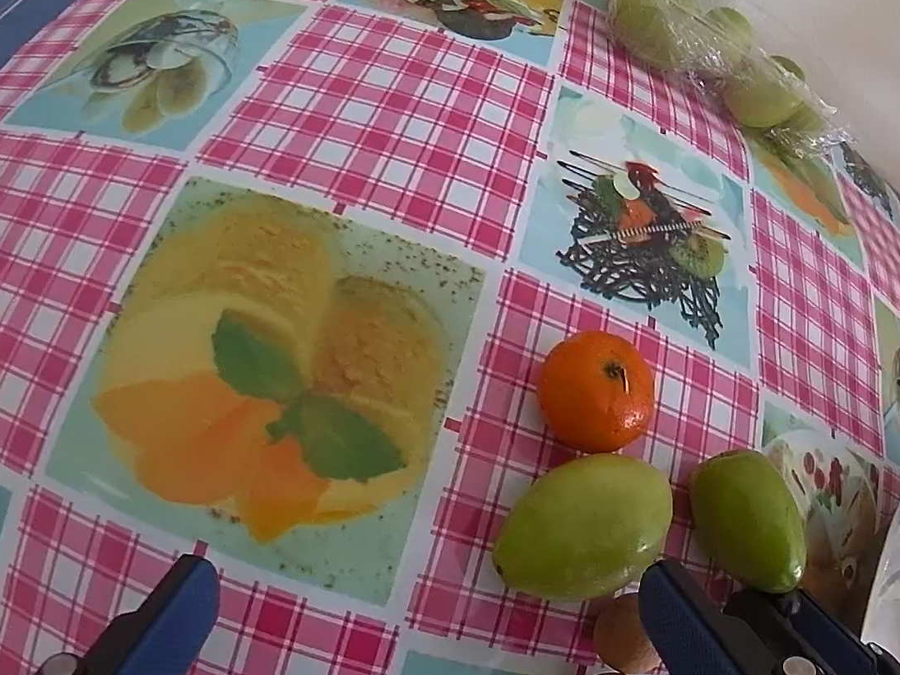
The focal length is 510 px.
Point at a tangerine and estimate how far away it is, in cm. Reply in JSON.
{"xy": [596, 386], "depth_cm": 13.7}
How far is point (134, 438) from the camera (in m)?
0.134
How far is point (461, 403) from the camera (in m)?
0.157
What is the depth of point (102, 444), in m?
0.131
